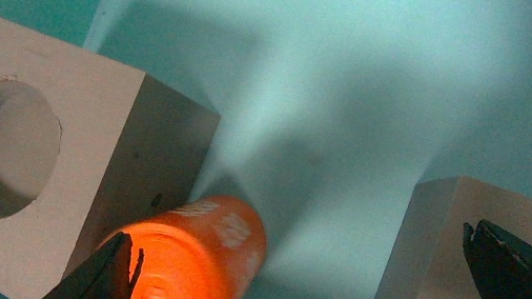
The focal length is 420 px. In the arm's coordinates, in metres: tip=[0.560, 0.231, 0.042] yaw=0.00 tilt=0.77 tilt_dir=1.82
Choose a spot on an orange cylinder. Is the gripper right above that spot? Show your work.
Orange cylinder: at (187, 281)
Where the gripper would land: (314, 234)
Gap right in the picture ≈ -0.032 m
Gap up in the picture ≈ -0.015 m
Picture right, in the arm's axes = (cos(yaw), sin(yaw)) = (cos(0.00), sin(0.00)) = (1.000, 0.000)
Picture up, in the arm's axes = (-sin(yaw), cos(yaw)) = (0.000, 1.000)
Move = gap right × picture right + gap up × picture up = -0.032 × (1.000, 0.000) + (-0.015) × (0.000, 1.000) = (-0.032, -0.015) m
New position = tip + move = (0.560, 0.231) + (-0.032, -0.015) = (0.528, 0.216) m
Length of the move = √((-0.032)² + (-0.015)²) = 0.035 m
Lined up (within 0.02 m)? 0.035 ≥ 0.02, so no
